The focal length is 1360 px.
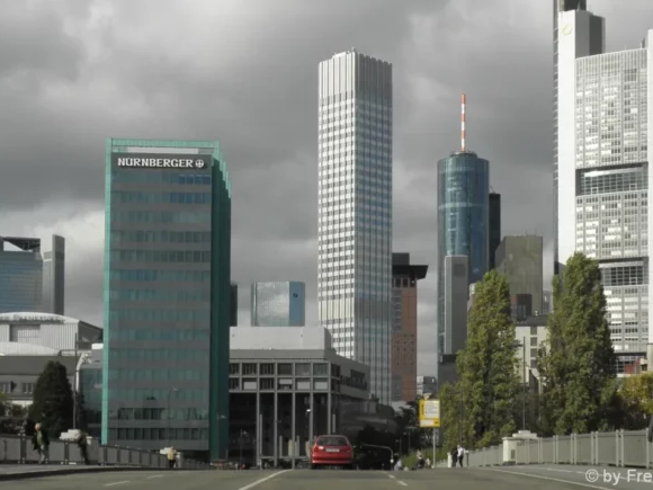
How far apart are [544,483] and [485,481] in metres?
1.91

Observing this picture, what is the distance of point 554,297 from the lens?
7846 cm

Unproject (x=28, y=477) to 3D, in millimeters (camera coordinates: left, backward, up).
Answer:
(7429, -34692, -5804)

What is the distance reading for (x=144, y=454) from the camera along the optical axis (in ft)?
257

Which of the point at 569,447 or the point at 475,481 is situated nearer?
the point at 475,481

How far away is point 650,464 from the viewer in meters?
34.8

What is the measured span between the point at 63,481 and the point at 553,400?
45.7 metres

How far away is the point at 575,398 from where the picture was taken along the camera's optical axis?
237ft

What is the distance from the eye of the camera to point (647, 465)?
3497 centimetres

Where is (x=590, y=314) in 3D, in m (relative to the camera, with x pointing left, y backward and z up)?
(-14.31, -73.18, -3.79)

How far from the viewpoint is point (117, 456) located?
66.9m

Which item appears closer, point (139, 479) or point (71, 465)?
point (139, 479)

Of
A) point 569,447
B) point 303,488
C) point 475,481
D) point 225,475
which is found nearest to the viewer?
point 303,488

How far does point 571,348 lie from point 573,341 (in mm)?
424

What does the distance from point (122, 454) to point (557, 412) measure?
23.1 meters

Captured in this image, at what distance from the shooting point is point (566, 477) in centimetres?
3379

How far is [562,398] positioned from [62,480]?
44895 millimetres

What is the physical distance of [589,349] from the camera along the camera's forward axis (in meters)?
72.8

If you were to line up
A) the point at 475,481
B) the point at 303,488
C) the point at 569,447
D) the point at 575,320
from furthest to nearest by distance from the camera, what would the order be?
1. the point at 575,320
2. the point at 569,447
3. the point at 475,481
4. the point at 303,488

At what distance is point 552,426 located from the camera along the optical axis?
74.0 m

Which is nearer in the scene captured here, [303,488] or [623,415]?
[303,488]

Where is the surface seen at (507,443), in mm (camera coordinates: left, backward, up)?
(-8723, -65427, -9582)

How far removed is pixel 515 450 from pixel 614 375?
40.8 ft
